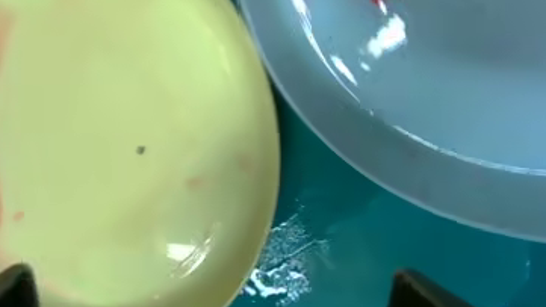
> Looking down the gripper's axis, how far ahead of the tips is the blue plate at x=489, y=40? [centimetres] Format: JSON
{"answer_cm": 7.9}
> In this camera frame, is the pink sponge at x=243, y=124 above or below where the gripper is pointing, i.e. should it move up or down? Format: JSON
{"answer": null}
